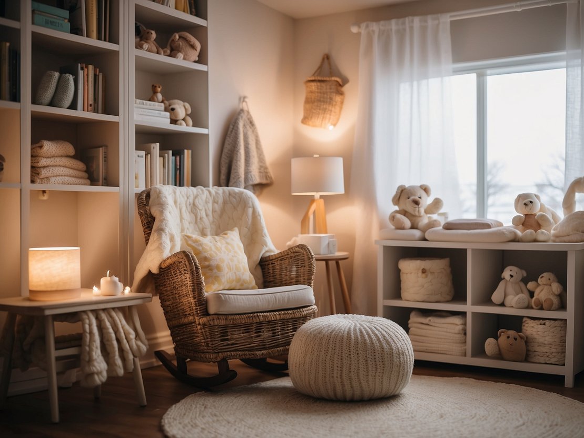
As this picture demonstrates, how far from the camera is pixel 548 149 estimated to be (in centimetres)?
380

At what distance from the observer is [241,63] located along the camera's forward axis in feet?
13.6

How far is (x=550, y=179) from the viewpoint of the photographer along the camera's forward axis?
3.77m

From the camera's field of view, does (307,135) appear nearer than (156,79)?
No

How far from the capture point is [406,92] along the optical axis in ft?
13.4

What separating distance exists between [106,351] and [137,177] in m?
1.08

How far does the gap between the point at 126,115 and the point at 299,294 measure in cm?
127

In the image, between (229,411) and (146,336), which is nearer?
(229,411)

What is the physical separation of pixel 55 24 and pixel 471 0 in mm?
2442

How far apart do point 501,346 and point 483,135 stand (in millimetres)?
1363

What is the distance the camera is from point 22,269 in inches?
112

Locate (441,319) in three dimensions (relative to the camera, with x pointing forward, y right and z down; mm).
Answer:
(3504, 806, 540)

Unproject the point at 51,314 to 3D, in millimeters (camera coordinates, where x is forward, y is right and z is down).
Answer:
(2453, -906, 358)

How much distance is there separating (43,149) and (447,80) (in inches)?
93.0

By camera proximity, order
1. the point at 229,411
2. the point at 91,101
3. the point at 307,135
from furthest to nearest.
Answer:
the point at 307,135
the point at 91,101
the point at 229,411

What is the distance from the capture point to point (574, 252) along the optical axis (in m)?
3.11

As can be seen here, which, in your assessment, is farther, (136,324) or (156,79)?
(156,79)

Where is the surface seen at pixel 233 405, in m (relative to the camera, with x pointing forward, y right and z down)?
(2.66, -0.24, 0.76)

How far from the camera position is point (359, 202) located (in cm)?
419

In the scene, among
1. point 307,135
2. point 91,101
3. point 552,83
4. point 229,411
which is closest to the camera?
point 229,411

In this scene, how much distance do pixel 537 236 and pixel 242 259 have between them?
4.92 ft

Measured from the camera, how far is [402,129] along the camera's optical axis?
4100 mm

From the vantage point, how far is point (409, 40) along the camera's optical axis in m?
4.09
